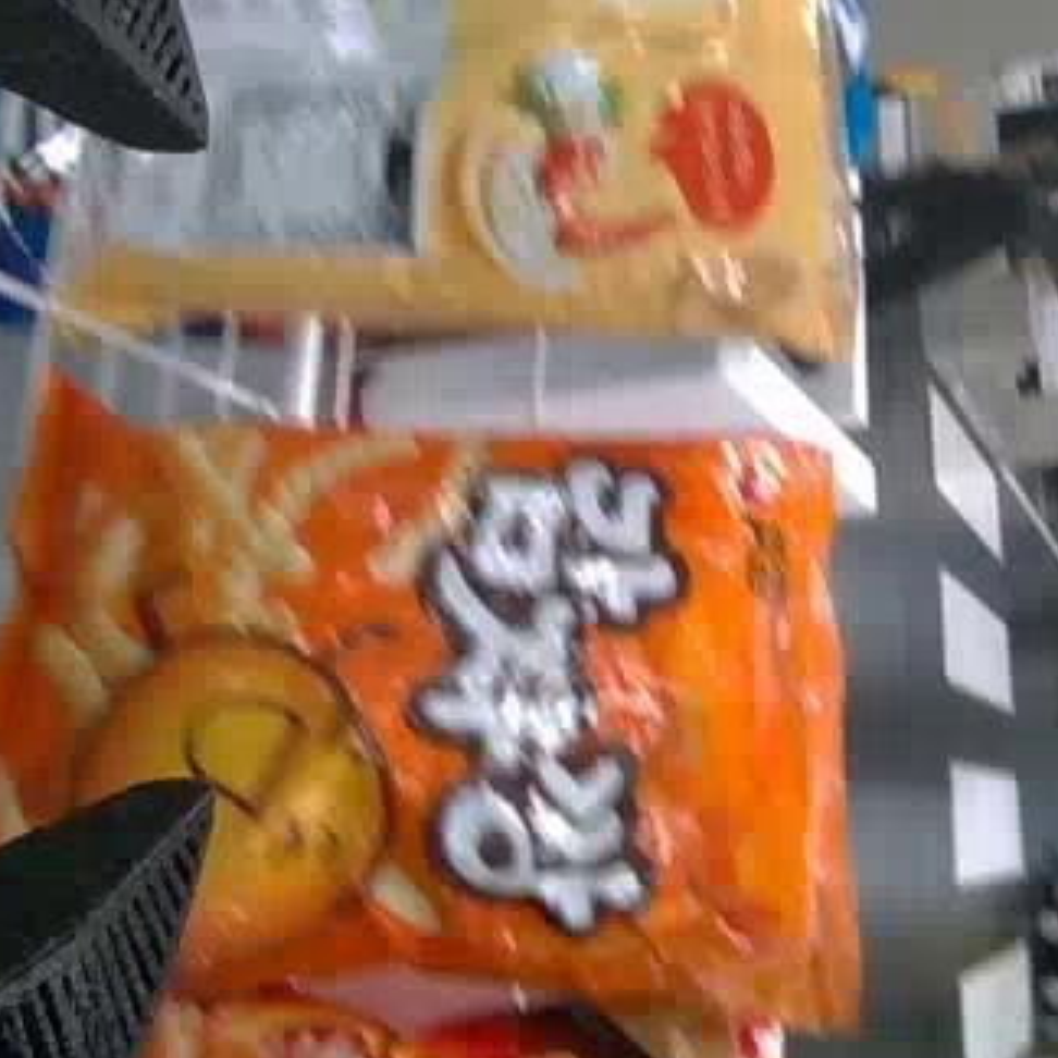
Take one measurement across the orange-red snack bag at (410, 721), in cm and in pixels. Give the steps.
True span ~ 13.1 cm
Endpoints: (391, 957), (433, 440)
Span in pixels = sqrt((433 - 391)**2 + (957 - 440)**2) = 519 px
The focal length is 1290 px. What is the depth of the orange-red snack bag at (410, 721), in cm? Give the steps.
Distance = focal length * true span / span in pixels = 1290 * 13.1 / 519 = 32.6 cm
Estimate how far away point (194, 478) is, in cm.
32.8
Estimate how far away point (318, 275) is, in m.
0.357
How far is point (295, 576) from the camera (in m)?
0.320
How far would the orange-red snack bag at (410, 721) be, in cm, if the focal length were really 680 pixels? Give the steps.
Distance = focal length * true span / span in pixels = 680 * 13.1 / 519 = 17.2 cm
